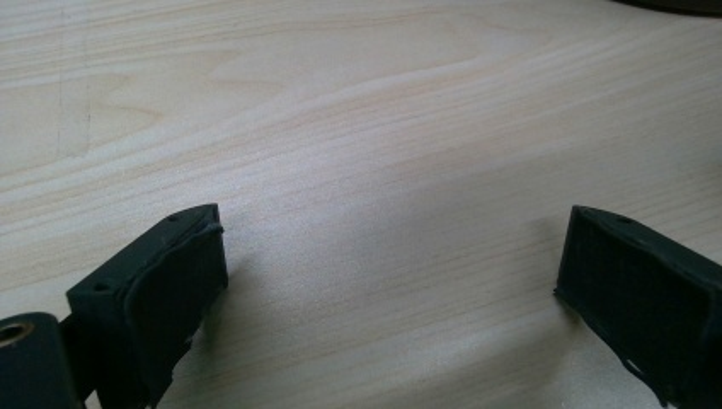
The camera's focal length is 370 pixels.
**Question:** Determine whether the point at 608,377 or the point at 508,246 is closer to the camera.
Options: the point at 608,377 | the point at 508,246
**Answer:** the point at 608,377

**Question:** Determine whether the point at 521,21 or the point at 218,126 is closer to the camera.
Options: the point at 218,126 | the point at 521,21
**Answer:** the point at 218,126

**Question:** Determine whether the point at 137,213 or the point at 314,43 is closer to the camera.
Options: the point at 314,43 | the point at 137,213
**Answer:** the point at 137,213

**Question:** Does the point at 373,350 lie beyond 4.3 centimeters of the camera?
Options: No | Yes
**Answer:** Yes

**Question:** Find the distance between the point at 137,213 and the point at 218,126.
Options: 4 centimeters | 2 centimeters | 1 centimeter
**Answer:** 4 centimeters

